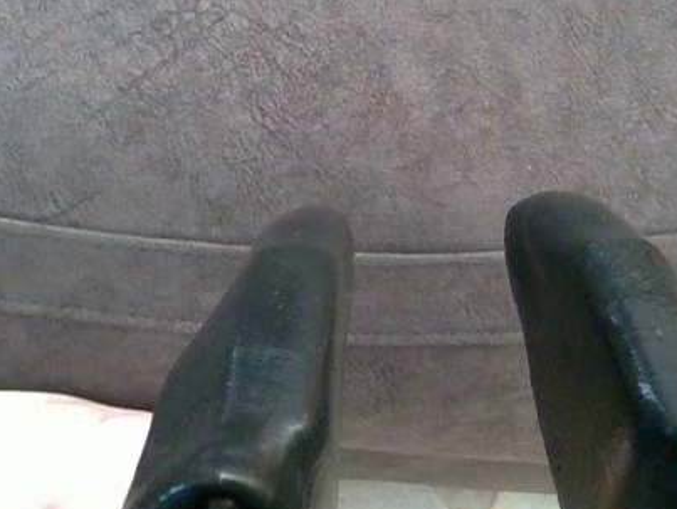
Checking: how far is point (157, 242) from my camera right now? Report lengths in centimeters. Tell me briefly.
The range from the camera to point (157, 242) is 23 cm.

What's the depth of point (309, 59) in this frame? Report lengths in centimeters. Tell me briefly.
The camera sees point (309, 59) at a depth of 22 cm.

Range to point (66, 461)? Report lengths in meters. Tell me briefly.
The camera is separated from point (66, 461) by 0.24 m.

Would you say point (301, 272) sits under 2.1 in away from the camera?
no

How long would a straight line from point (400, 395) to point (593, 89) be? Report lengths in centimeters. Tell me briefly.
The direct distance between point (400, 395) and point (593, 89) works out to 14 cm.

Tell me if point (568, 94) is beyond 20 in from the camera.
no

